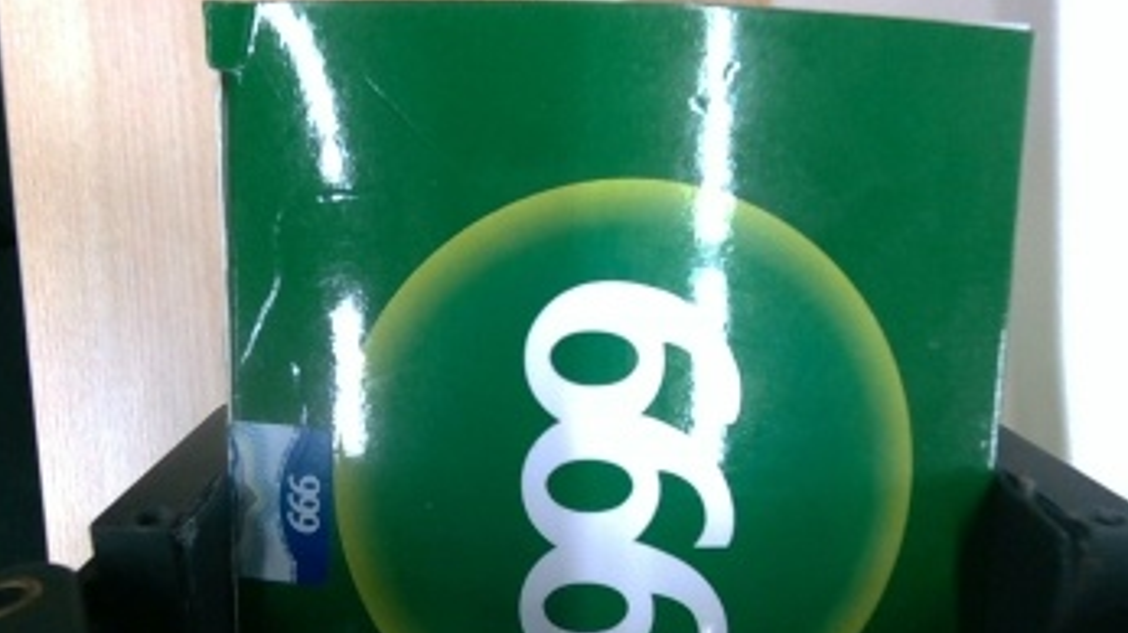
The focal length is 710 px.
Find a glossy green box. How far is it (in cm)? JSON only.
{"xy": [621, 226], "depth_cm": 6.7}
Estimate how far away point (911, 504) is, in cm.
7.3
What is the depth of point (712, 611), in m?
0.07
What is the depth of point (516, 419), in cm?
7.0
